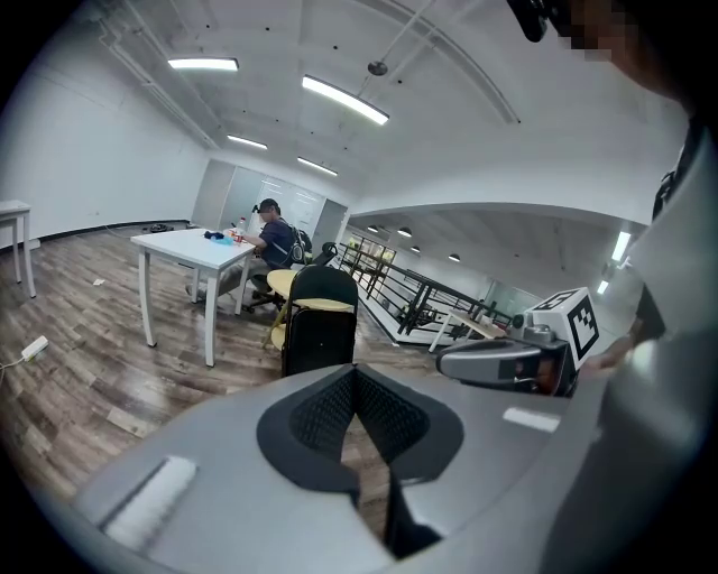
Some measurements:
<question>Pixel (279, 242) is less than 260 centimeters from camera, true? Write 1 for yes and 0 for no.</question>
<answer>1</answer>
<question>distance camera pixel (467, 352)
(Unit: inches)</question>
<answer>Close to 6 inches.</answer>
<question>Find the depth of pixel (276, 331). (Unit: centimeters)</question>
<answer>The depth is 119 centimeters.</answer>
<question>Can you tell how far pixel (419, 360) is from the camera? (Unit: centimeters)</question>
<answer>About 207 centimeters from the camera.</answer>
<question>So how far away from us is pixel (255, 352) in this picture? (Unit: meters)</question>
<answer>1.22 meters, roughly.</answer>
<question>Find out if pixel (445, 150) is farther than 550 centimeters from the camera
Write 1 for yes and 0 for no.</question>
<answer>0</answer>
